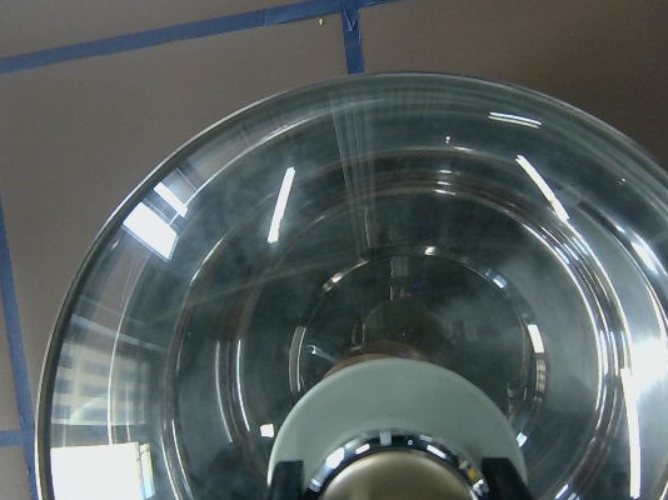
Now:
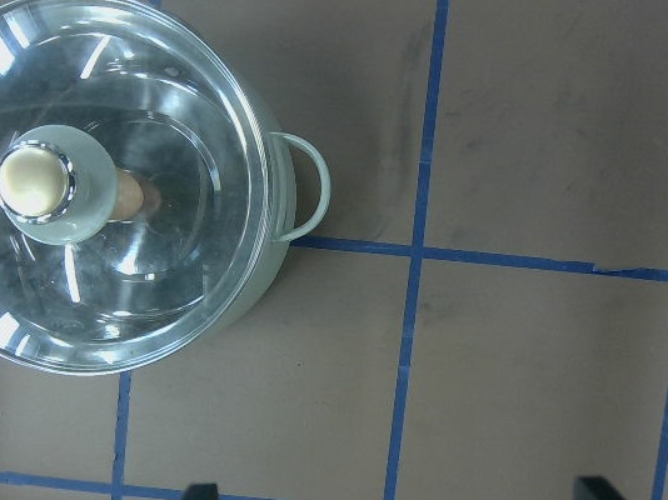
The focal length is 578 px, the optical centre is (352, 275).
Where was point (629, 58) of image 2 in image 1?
out of view
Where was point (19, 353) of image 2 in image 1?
out of view
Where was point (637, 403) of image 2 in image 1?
out of view
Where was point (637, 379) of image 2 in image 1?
out of view
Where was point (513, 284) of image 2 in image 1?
out of view
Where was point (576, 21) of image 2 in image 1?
out of view
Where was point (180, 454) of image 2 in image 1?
out of view
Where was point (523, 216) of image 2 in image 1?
out of view
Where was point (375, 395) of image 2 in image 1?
out of view
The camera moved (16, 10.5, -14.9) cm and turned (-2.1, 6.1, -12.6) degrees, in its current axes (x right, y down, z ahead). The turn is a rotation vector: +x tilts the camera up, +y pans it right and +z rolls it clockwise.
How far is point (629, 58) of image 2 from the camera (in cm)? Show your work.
Same point in image 1: out of view, so can't triangulate
Depth by eye ≈ 48.4 cm
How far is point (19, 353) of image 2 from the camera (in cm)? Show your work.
Same point in image 1: out of view, so can't triangulate
Depth by eye ≈ 37.9 cm
